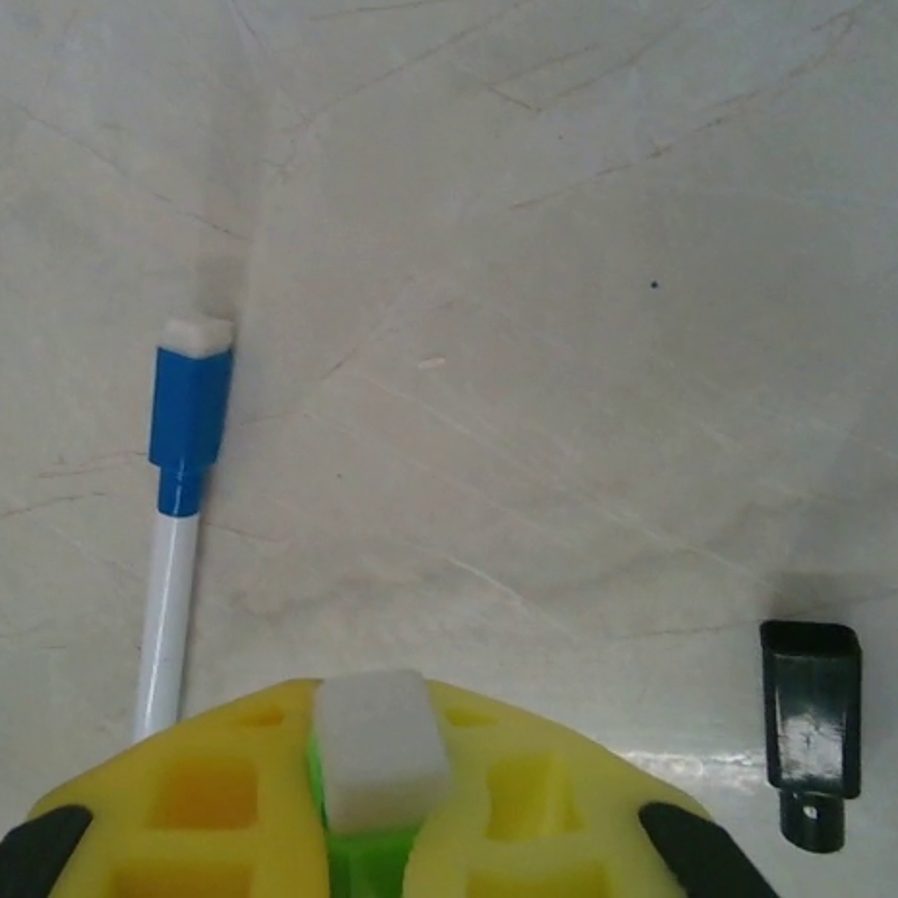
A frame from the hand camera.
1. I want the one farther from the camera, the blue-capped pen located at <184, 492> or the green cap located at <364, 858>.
The blue-capped pen, I'd say.
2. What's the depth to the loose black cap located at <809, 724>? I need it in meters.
It's 0.114 meters away.
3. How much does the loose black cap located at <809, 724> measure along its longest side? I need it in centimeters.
3.6 centimeters, roughly.
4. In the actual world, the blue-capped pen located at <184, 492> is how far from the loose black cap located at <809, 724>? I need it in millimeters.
The distance is about 115 millimeters.
